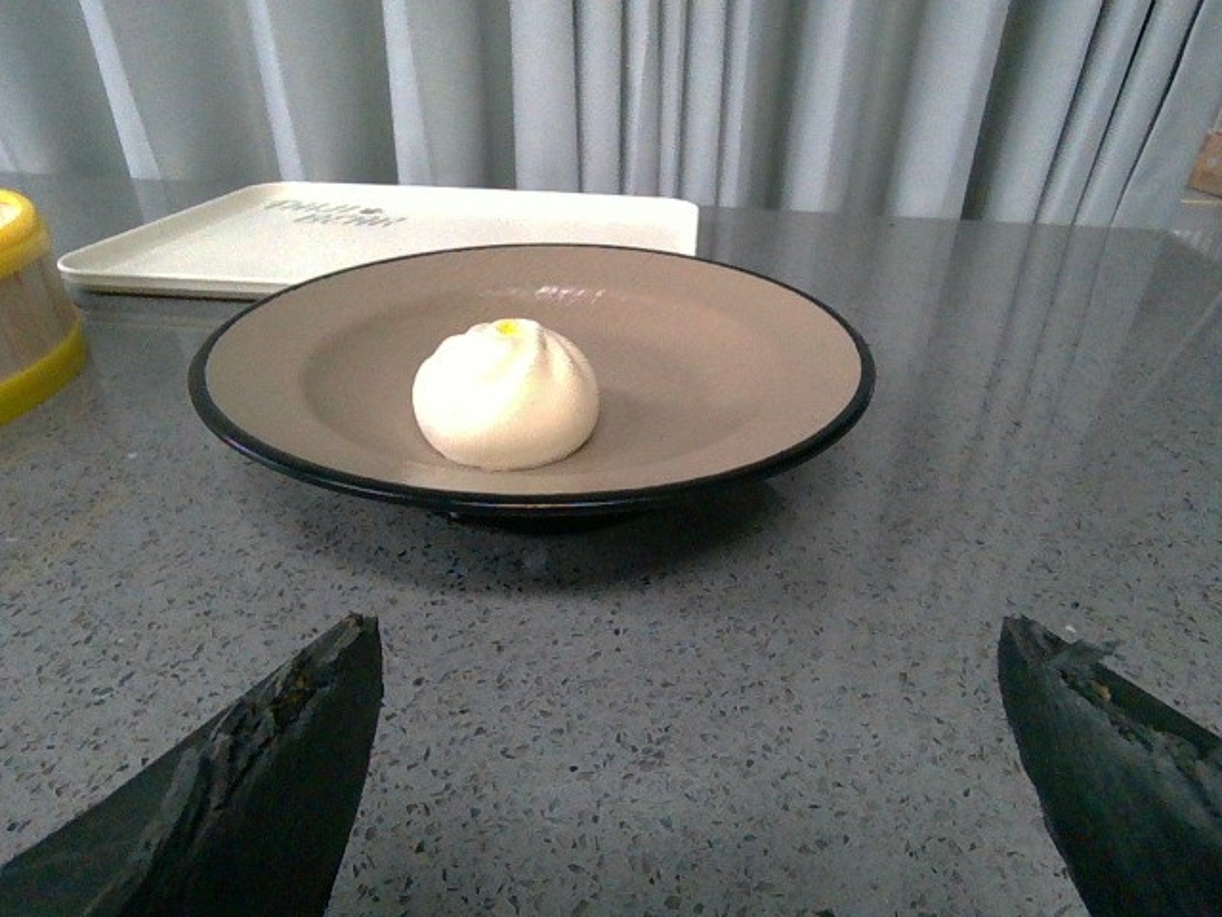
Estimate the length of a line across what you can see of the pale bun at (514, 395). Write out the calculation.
Actual size ≈ 5.7 cm
Endpoints: (413, 395), (598, 395)
Size in pixels = 598 − 413 = 185 px
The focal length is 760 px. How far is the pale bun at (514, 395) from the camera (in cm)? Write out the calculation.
Depth = focal length × actual size / size in pixels = 760 × 5.7 / 185 = 23.4 cm
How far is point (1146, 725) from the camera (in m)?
0.077
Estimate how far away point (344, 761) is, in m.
0.088
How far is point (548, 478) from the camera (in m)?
0.197
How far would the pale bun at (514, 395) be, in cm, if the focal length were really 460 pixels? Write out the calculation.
Depth = focal length × actual size / size in pixels = 460 × 5.7 / 185 = 14.2 cm
